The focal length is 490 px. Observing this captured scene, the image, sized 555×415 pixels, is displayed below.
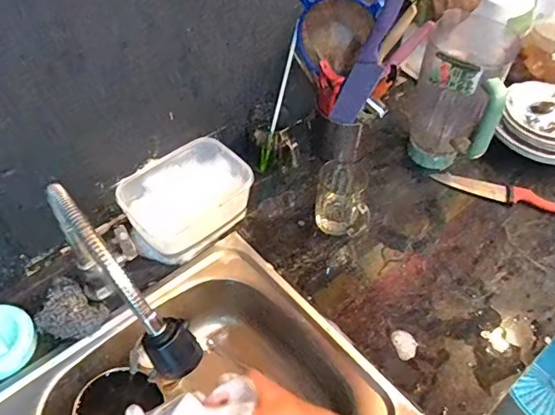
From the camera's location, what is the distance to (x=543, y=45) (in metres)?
1.058

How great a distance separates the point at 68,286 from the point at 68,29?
352 millimetres

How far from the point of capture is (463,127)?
2.742 ft

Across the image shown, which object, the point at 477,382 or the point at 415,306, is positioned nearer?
the point at 477,382

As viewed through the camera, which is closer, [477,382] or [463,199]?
[477,382]

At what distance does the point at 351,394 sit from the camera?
0.684m

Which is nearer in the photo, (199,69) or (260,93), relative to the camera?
(199,69)

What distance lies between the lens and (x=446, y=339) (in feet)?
2.344

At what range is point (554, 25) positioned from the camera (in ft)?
3.463

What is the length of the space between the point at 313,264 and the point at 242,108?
29.7cm

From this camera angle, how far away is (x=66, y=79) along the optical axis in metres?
0.613

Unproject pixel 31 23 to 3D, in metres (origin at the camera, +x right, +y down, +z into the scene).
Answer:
(-0.267, -0.199, 0.546)

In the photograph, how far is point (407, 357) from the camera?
0.694 metres

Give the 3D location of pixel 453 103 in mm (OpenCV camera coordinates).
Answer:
(289, -170, 811)

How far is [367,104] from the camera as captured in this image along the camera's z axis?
0.838m

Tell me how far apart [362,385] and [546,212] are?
48.8 centimetres

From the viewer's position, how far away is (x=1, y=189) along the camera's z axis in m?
0.647

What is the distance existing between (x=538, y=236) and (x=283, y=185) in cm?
45.7

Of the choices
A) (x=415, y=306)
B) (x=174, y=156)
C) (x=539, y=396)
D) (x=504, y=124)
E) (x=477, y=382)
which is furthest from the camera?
(x=539, y=396)

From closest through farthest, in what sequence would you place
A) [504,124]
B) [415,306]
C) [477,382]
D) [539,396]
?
1. [477,382]
2. [415,306]
3. [504,124]
4. [539,396]

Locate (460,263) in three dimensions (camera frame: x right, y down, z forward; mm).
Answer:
(304, 94, 807)

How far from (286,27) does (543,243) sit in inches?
22.50

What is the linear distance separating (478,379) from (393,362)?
4.77 inches
